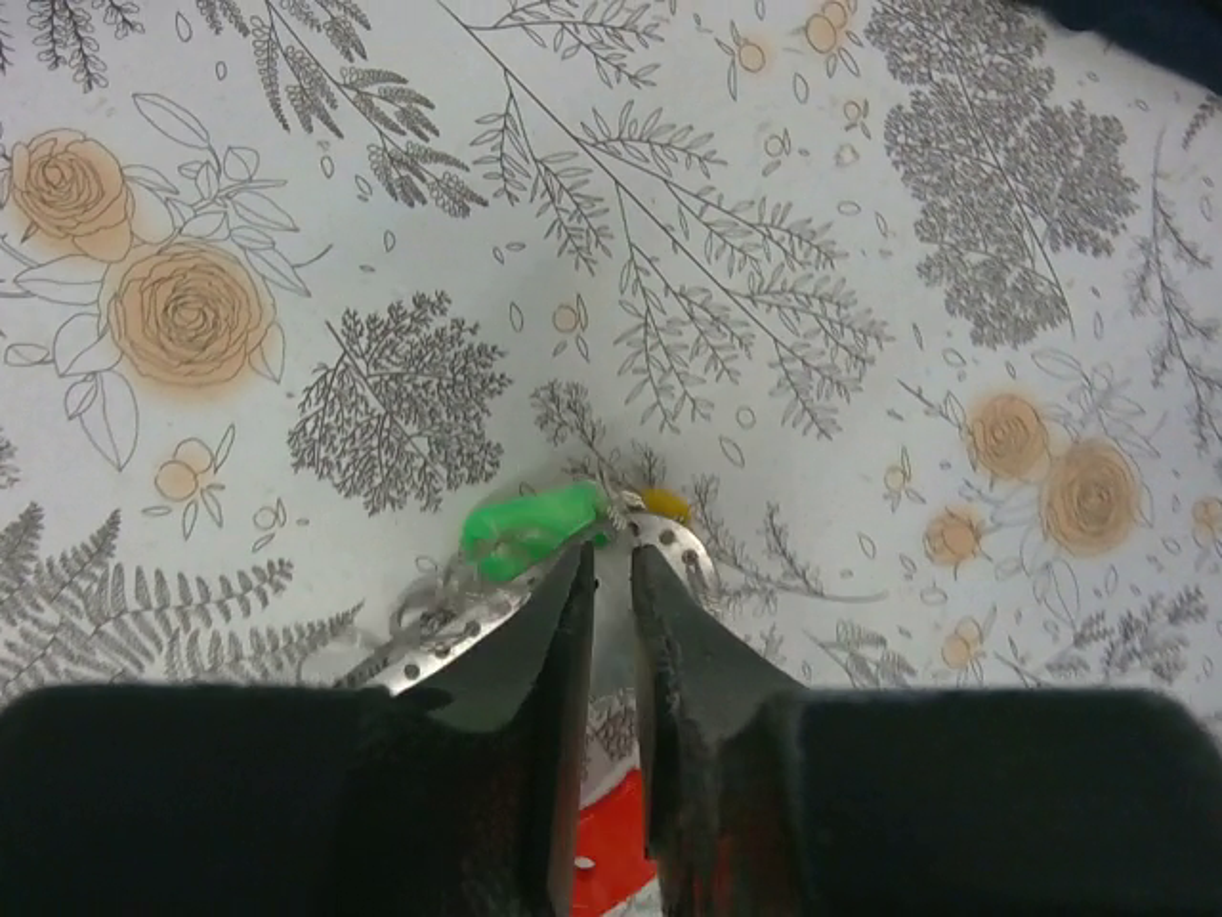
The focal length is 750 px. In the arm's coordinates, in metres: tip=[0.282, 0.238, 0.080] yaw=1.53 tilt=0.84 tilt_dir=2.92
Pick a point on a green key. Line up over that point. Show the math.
Green key: at (531, 526)
Spot straight below the gripper: (578, 528)
Error right in the picture ~ -0.012 m
Error up in the picture ~ 0.001 m
Picture right, in the arm's axes = (cos(yaw), sin(yaw)) = (cos(1.53), sin(1.53)) = (0.041, 0.999)
Picture up, in the arm's axes = (-sin(yaw), cos(yaw)) = (-0.999, 0.041)
Move = error right * picture right + error up * picture up = -0.012 * (0.041, 0.999) + 0.001 * (-0.999, 0.041) = (-0.001, -0.012) m
Target = tip + move = (0.282, 0.238) + (-0.001, -0.012) = (0.281, 0.226) m
Length of the move = sqrt((-0.001)**2 + (-0.012)**2) = 0.012 m
Lined up to begin with (within 0.02 m)? 0.012 < 0.02, so yes
